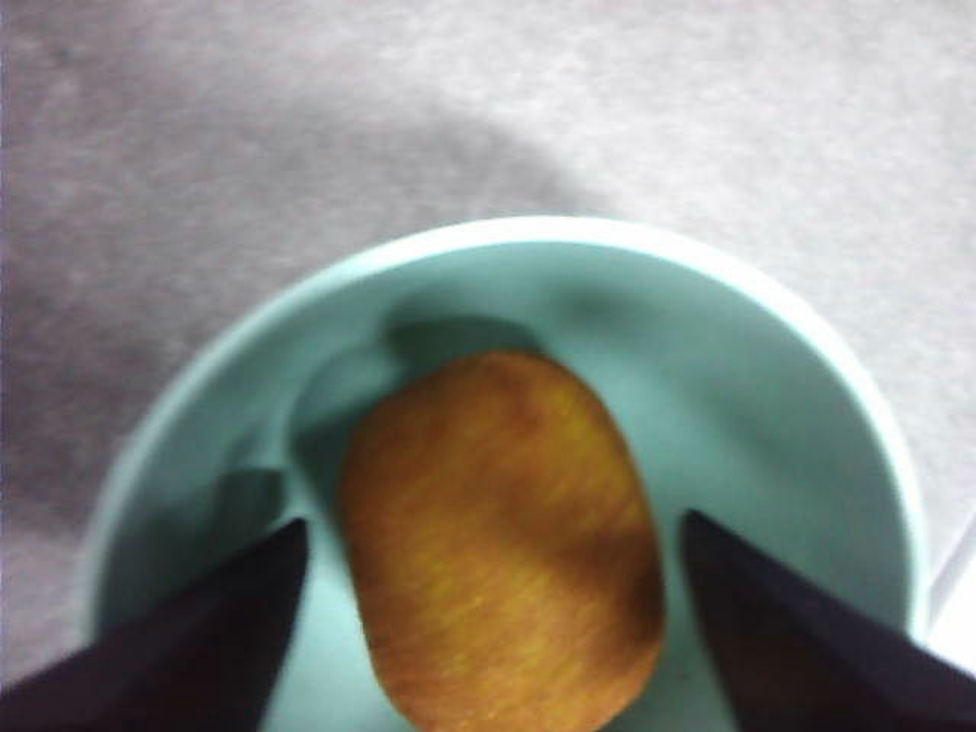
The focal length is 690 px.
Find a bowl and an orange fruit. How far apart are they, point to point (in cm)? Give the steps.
Bowl: at (793, 397), depth ≈ 10.9 cm
Orange fruit: at (500, 542), depth ≈ 10.2 cm
Difference across the image ≈ 5.1 cm
Depth difference = 10.9 - 10.2 = 0.7 cm
Total distance = √(difference across the image² + depth difference²) = √(5.1² + 0.7²) = 5.1 cm
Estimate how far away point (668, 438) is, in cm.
14.0
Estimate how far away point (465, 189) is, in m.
0.143
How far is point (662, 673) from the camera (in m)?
0.140
